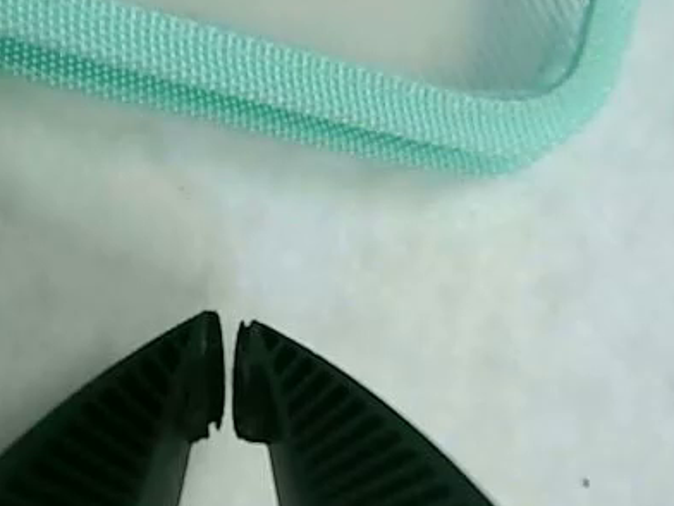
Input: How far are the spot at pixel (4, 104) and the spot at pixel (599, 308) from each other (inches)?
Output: 4.6 inches.
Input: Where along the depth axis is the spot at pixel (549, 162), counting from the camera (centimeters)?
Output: 15.4 centimeters.
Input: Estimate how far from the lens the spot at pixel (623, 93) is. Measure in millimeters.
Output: 158 millimeters.
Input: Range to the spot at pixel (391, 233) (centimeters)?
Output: 14.4 centimeters.
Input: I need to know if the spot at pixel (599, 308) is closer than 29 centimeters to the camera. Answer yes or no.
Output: Yes.
